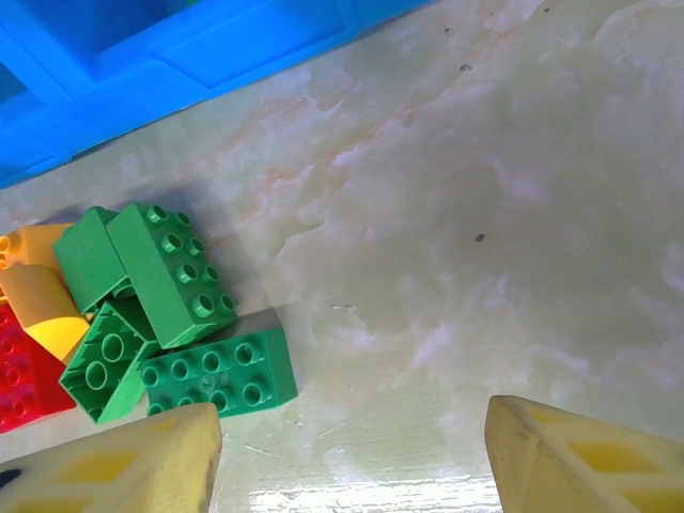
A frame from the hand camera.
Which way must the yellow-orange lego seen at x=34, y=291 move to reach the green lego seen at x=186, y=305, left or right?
right

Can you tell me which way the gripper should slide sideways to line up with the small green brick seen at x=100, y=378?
left

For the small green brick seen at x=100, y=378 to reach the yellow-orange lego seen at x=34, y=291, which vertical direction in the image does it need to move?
up

